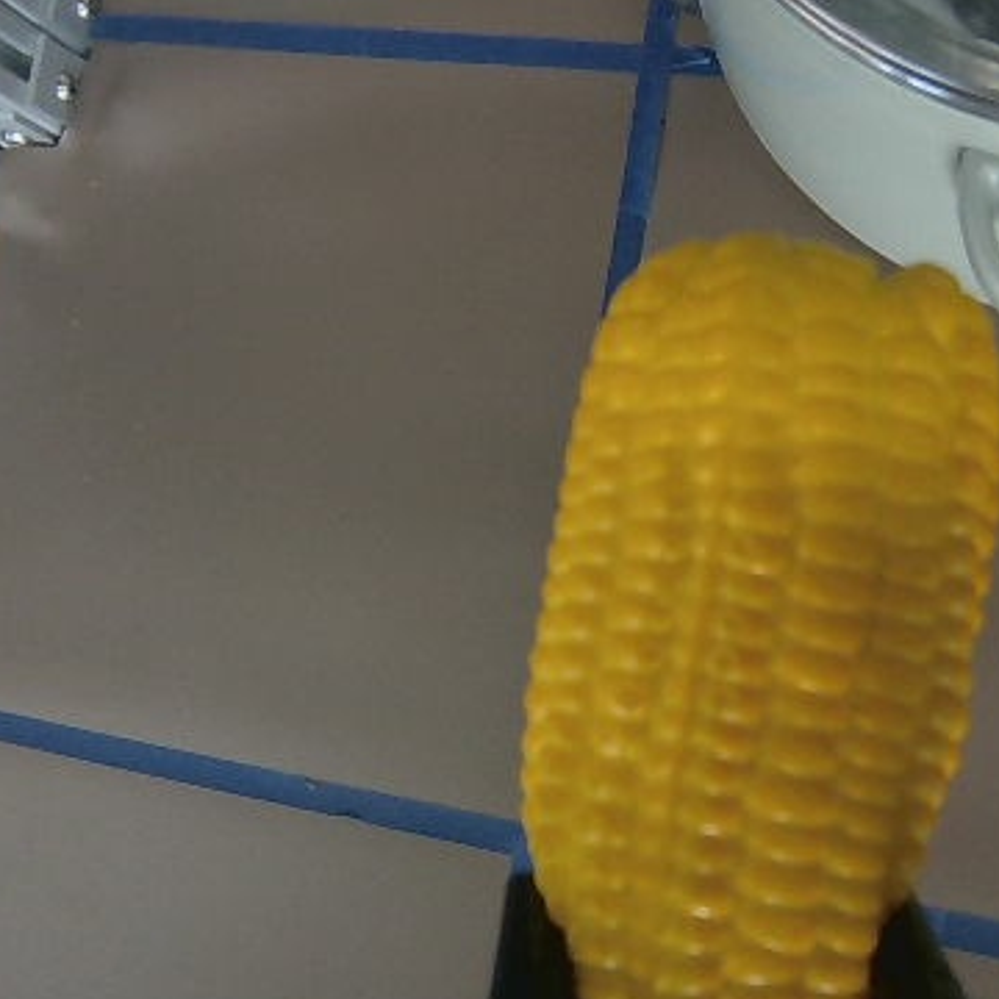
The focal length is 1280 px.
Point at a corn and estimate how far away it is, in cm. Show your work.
Position in the image: (781, 500)
Endpoints: (530, 671), (960, 737)
Size in the image = √((960 − 530)² + (737 − 671)²) = 435 px
Physical size ≈ 4.8 cm
Depth = focal length × physical size ÷ size in the image = 1280 × 4.8 ÷ 435 = 14.1 cm
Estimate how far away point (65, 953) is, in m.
0.42
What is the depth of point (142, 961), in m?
0.41
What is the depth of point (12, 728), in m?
0.43
